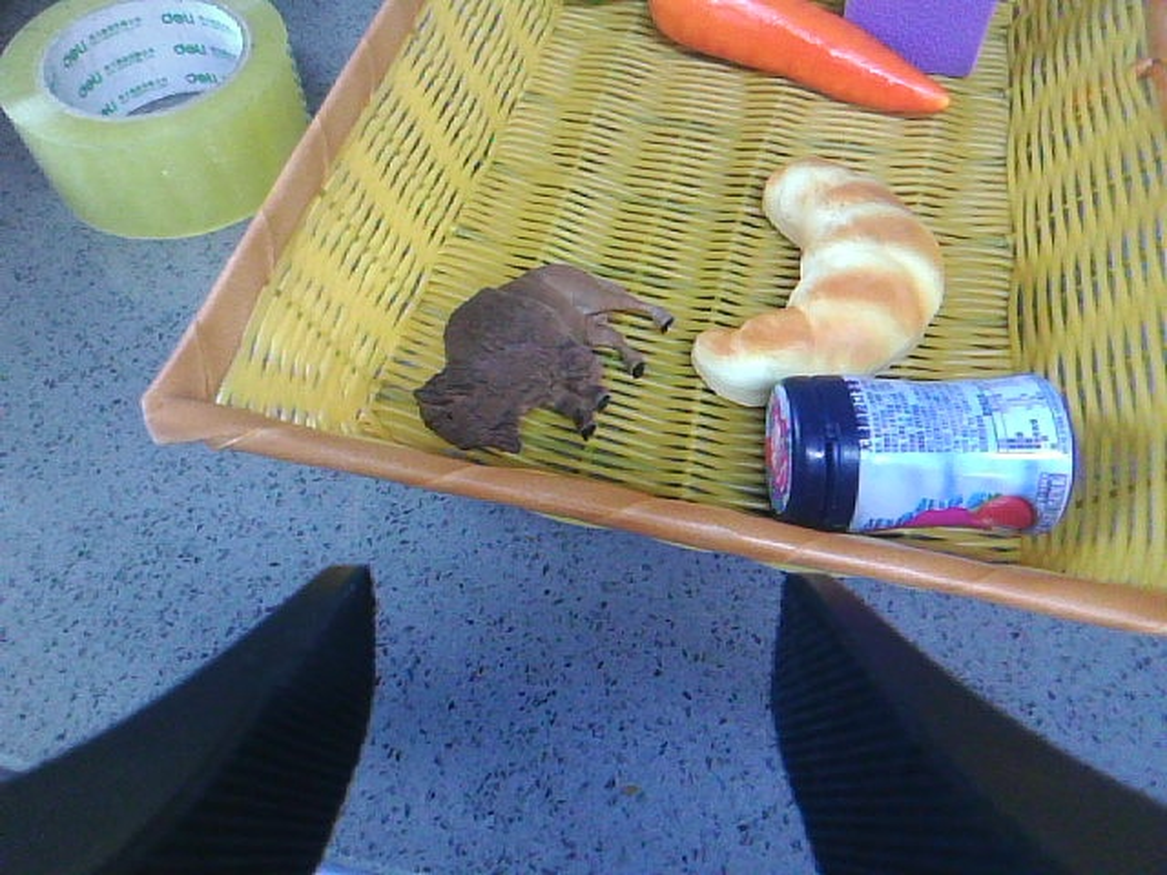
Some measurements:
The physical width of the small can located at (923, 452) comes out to 4 cm.
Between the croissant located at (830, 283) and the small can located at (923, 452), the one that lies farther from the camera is the croissant.
